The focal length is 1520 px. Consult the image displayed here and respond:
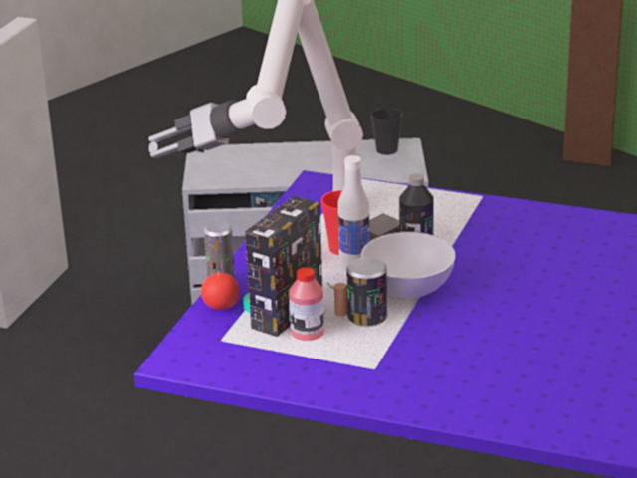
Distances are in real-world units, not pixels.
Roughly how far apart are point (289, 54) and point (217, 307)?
500 millimetres

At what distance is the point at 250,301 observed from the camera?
276.3 centimetres

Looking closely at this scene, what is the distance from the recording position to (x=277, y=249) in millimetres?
2690

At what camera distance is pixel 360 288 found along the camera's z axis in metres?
2.746

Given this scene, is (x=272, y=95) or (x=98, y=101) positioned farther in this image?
(x=98, y=101)

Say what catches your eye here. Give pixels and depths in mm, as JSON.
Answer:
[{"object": "can", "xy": [366, 292], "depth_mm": 2748}, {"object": "bottle", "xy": [416, 207], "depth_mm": 2973}]

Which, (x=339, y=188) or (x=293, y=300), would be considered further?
(x=339, y=188)

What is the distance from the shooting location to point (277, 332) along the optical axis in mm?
2760

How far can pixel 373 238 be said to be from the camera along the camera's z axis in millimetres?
3046

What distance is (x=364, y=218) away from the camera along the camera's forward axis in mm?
2915

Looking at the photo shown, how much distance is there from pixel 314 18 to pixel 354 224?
0.410 m

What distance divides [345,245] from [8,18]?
314.4cm

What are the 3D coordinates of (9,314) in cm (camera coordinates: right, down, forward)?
(-91.2, 22.2, 448.4)

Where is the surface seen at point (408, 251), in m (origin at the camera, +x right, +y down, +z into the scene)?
(0.175, 0.024, 2.957)

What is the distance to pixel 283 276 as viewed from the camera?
8.958 ft

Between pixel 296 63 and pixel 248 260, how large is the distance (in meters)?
3.597

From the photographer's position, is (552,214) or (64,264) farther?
(64,264)

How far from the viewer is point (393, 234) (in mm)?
2947
